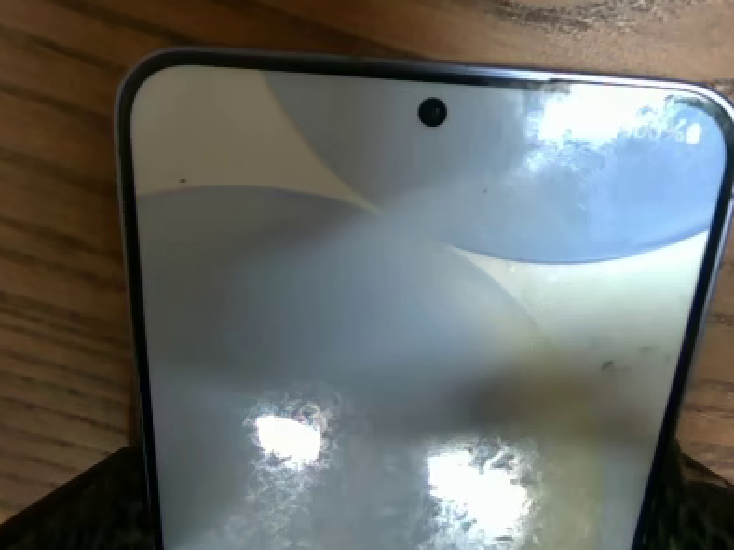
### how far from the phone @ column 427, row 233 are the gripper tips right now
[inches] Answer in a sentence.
It measures 1.7 inches.

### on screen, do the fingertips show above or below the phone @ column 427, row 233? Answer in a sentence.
The fingertips appear below the phone @ column 427, row 233 in the picture.

